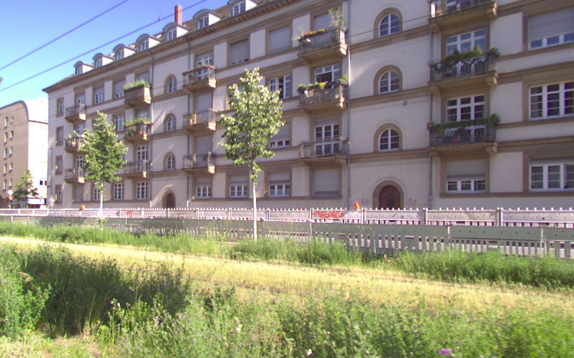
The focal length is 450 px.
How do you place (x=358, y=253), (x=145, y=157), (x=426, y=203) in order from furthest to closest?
1. (x=145, y=157)
2. (x=426, y=203)
3. (x=358, y=253)

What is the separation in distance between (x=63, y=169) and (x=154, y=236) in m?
33.2

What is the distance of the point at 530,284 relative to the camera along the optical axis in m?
9.57

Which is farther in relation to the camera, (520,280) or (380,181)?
(380,181)

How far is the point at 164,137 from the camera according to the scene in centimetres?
3714

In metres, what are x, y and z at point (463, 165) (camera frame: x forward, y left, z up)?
(23.66, -8.65, 0.62)

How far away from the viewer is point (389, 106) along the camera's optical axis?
25899 millimetres

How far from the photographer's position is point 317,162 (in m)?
27.6

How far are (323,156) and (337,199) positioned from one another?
2749 millimetres

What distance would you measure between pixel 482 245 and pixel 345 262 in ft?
11.7

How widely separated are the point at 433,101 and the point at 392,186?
4782mm

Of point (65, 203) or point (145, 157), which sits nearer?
point (145, 157)

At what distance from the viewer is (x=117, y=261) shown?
505 inches

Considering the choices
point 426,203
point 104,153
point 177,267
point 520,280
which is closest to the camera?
point 520,280

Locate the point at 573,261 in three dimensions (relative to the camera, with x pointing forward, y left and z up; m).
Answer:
(11.40, -6.67, -1.90)

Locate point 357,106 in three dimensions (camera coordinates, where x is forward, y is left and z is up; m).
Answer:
(27.01, -3.98, 4.03)

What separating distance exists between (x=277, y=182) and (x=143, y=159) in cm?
1647

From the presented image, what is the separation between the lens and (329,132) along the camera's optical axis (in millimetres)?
31669

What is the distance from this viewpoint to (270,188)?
30.6m

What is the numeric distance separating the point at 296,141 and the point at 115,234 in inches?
503

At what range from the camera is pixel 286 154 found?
97.7ft

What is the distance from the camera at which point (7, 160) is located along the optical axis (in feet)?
245
